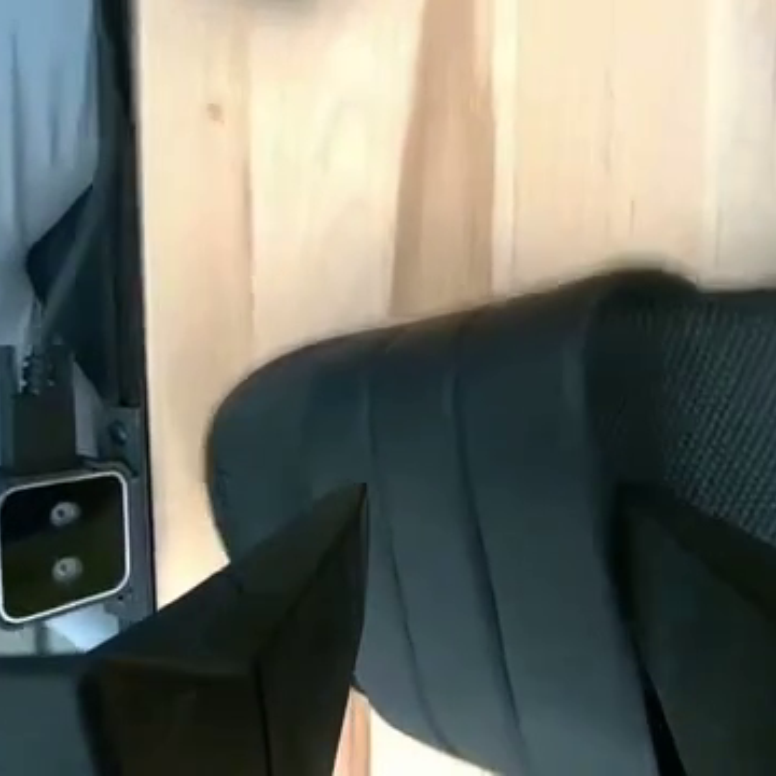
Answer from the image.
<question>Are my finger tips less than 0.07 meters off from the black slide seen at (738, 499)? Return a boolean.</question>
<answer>true</answer>
